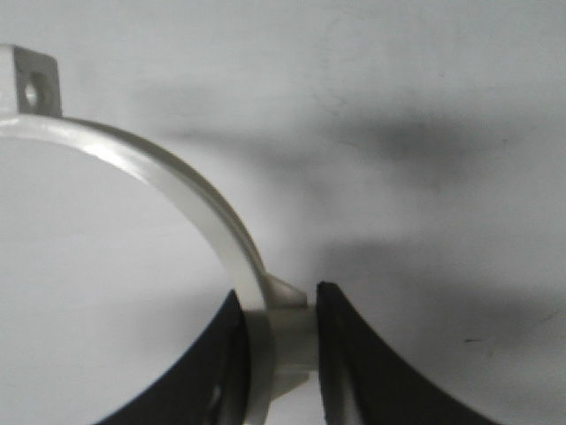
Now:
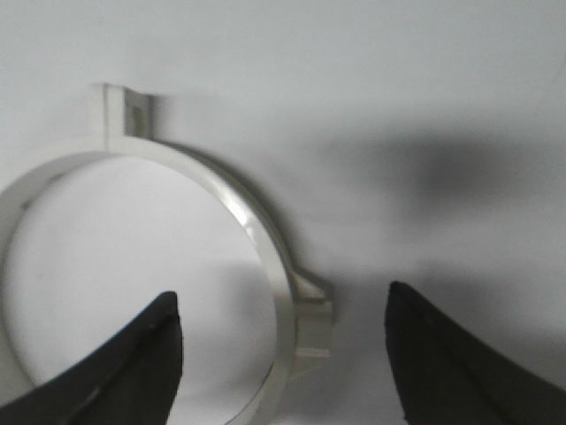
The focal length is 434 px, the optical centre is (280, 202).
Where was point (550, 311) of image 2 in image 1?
[70, 274]
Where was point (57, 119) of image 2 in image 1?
out of view
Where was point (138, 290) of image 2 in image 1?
out of view
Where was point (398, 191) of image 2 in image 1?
out of view
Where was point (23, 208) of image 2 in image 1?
out of view
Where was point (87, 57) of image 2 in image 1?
out of view
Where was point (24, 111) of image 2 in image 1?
out of view
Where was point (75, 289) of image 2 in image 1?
out of view
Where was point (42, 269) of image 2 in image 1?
out of view
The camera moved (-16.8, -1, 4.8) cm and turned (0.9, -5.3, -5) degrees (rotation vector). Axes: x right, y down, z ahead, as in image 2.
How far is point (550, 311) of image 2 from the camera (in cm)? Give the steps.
Match in image 1: (70, 274)
Lens distortion: small
Corrected for the turn = (70, 274) rotated by (-0.9, 5.3, 5) degrees = (112, 262)
Disparity in x = 112 − 550 = -438 px
Pixels from centre = 112 − 280 = -168 px
Depth = (focal length × move right − pixels from centre × move ahead) / disparity = (434 × (-16.8) − (-168) × 4.8) / (-438) = (-7291.2 − (-806.4)) / (-438) = -6484.8 / (-438) = 14.8 cm
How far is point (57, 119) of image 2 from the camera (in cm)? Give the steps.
Match in image 1: out of view, so can't triangulate
Depth ≈ 14.4 cm
